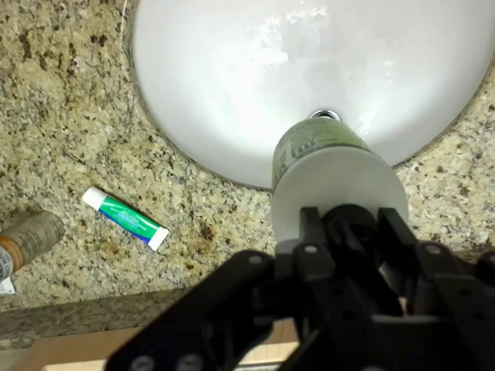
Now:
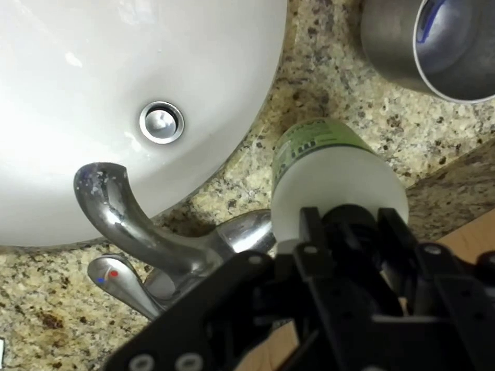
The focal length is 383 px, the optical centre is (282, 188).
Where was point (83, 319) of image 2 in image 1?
[228, 240]
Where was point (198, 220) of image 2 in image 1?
hidden
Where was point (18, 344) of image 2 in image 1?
[174, 239]
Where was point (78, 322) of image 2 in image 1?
[223, 241]
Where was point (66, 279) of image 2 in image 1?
[235, 206]
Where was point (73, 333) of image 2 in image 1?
[215, 248]
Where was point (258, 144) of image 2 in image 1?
[416, 168]
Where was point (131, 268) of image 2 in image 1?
hidden
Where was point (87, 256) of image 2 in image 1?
[258, 196]
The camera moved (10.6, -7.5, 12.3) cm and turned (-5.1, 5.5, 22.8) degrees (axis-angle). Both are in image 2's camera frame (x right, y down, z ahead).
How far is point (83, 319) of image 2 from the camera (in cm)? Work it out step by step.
Match in image 1: (228, 240)
Lens distortion: small
Corrected for the turn = (228, 240) rotated by (5.1, -5.5, -22.8) degrees = (210, 231)
Shift in x = 210 - 83 = 127 px
Pixels from centre = 210 - 282 = -72 px
Depth = (focal length * move right - pixels from centre * move ahead) / shift = (383 * 10.6 - (-72) * 12.3) / 127 = (4059.8 - (-885.6)) / 127 = 4945.4 / 127 = 38.9 cm
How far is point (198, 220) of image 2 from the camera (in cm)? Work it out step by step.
Match in image 1: hidden, so can't triangulate
Depth ~ 35.7 cm
